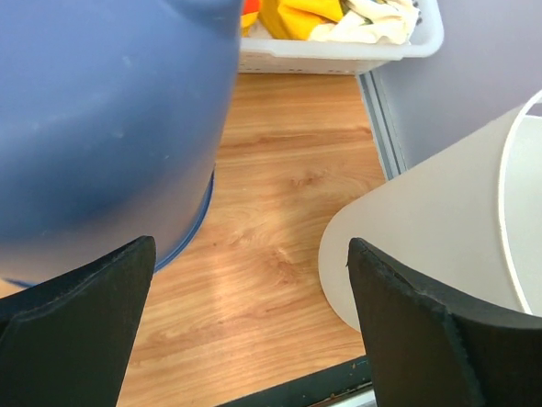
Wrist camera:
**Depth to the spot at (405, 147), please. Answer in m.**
0.487 m

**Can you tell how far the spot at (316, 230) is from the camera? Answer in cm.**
40.6 cm

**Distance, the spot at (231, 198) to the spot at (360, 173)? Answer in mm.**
164 mm

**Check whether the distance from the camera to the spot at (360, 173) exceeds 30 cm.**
yes

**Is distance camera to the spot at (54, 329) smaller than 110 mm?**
yes

